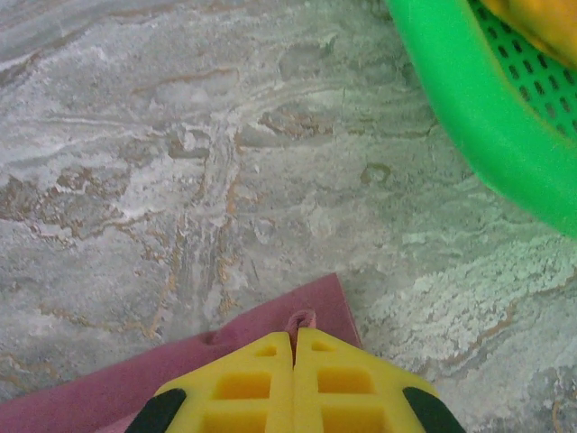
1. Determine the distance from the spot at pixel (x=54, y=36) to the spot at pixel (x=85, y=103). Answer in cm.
6.2
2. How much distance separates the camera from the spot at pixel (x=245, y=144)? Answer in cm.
19.1
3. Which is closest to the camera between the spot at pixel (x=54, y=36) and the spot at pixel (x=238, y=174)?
spot at pixel (x=238, y=174)
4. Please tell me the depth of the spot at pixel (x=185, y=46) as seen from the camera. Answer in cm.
21.2
